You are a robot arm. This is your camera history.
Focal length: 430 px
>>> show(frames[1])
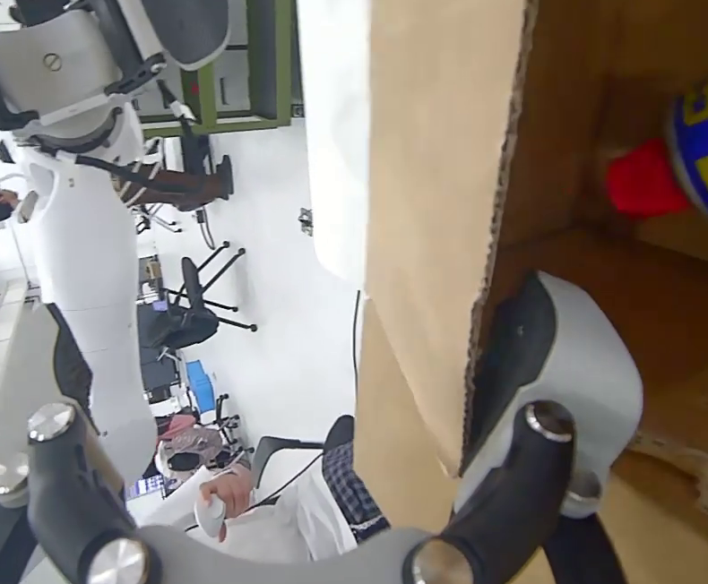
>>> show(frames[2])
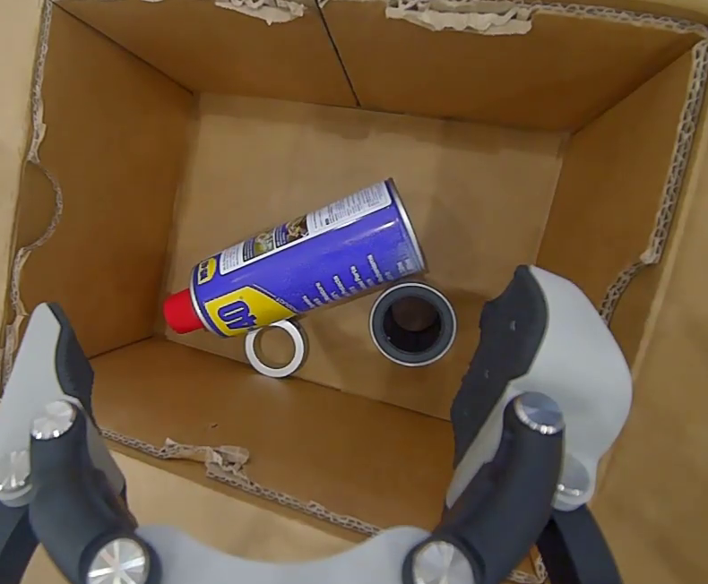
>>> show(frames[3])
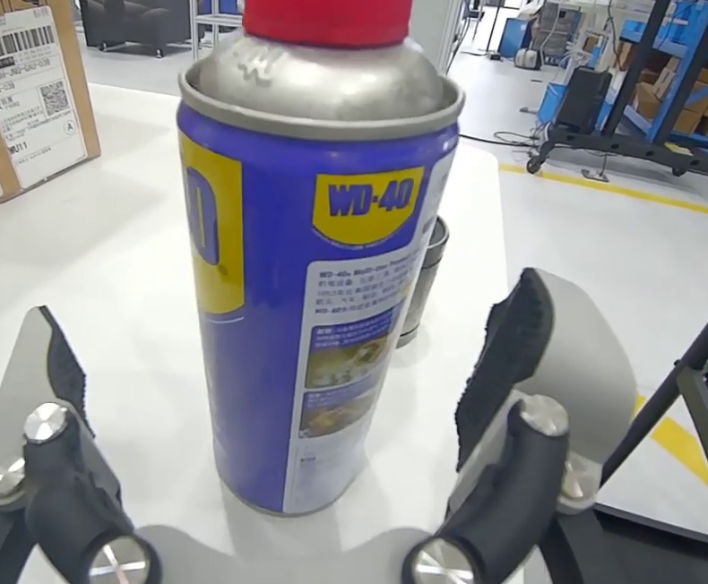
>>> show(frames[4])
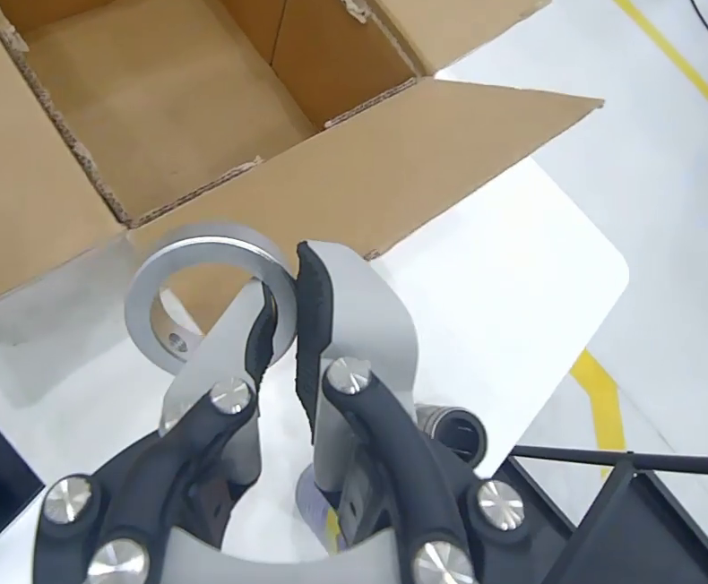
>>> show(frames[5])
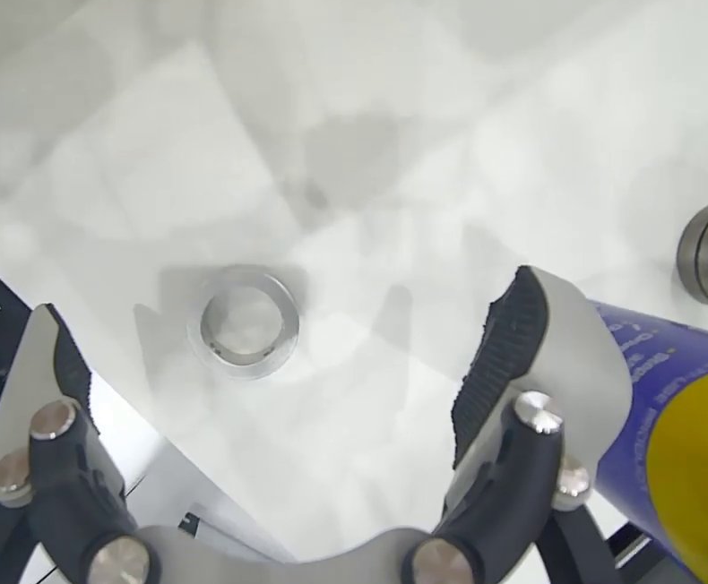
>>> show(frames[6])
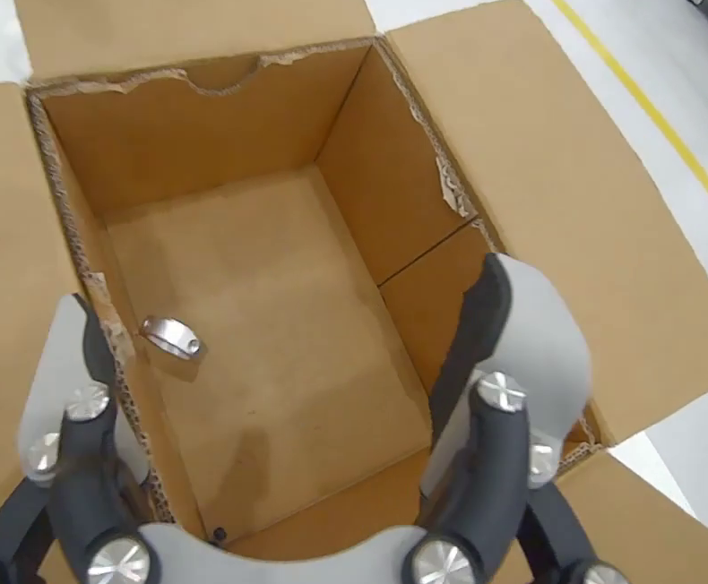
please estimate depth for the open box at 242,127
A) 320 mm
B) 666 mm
A
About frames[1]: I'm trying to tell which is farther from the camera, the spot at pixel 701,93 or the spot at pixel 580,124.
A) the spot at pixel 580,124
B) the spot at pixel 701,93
A
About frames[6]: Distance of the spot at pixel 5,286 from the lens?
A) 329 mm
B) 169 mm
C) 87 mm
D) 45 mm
B
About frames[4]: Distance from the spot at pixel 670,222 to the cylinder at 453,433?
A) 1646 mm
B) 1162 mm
A
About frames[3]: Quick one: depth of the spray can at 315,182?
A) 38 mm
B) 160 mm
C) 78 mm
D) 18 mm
C
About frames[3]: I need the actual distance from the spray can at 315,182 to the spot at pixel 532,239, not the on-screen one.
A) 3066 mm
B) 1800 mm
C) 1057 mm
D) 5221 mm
B
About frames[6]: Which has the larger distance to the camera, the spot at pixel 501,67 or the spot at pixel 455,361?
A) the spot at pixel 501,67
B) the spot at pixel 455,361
A
